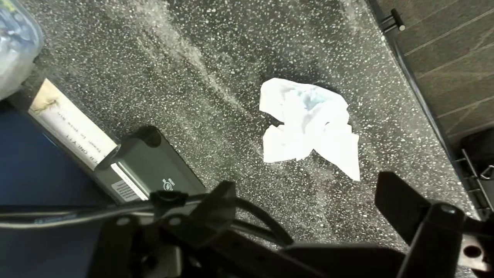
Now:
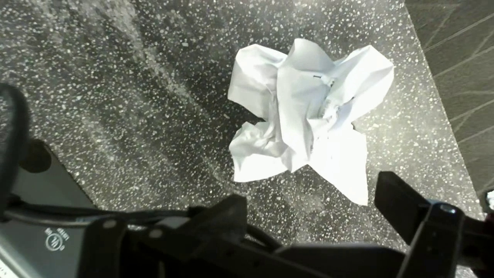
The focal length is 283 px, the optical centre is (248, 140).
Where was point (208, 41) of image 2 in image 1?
[247, 70]
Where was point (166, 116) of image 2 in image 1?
[225, 115]
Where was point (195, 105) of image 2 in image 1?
[241, 109]
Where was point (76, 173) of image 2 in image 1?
[175, 146]
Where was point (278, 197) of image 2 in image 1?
[301, 169]
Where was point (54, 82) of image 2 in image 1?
[159, 94]
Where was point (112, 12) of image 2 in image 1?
[187, 54]
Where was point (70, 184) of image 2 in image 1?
[172, 152]
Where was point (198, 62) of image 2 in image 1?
[242, 83]
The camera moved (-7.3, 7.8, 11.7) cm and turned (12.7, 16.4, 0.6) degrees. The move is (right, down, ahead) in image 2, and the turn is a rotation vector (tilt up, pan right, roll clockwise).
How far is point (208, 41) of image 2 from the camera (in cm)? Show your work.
In image 1: (247, 70)
Lens distortion: small
Without the rotation = (247, 70) rotated by (-12.7, -16.4, -0.6) degrees = (164, 133)
Disparity in y = 133 - 41 = 92 px
Pixels from centre = 133 - 140 = -7 px
Depth = (focal length * move down - pixels from centre * move ahead) / disparity = (283 * 7.8 - (-7) * 11.7) / 92 = (2207.4 - (-81.9)) / 92 = 2289.3 / 92 = 24.9 cm
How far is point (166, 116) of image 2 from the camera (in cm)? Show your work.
In image 1: (225, 115)
Lens distortion: small
Without the rotation = (225, 115) rotated by (-12.7, -16.4, -0.6) degrees = (138, 180)
Disparity in y = 180 - 116 = 64 px
Pixels from centre = 180 - 140 = 40 px
Depth = (focal length * move down - pixels from centre * move ahead) / disparity = (283 * 7.8 - 40 * 11.7) / 64 = (2207.4 - 468) / 64 = 1739.4 / 64 = 27.2 cm
